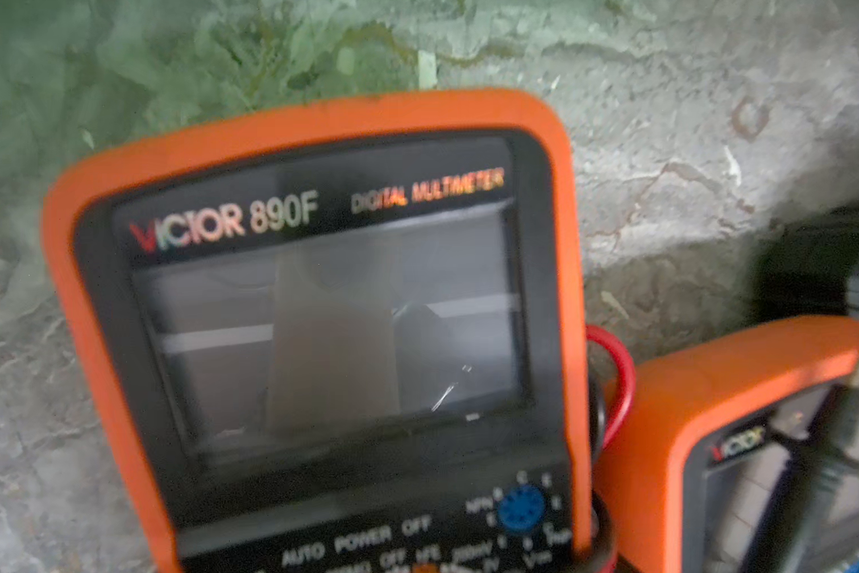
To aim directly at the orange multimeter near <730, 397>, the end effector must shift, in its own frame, up.
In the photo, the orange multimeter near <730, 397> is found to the right of the gripper.
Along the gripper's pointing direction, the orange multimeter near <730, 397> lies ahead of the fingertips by 0.2 in.
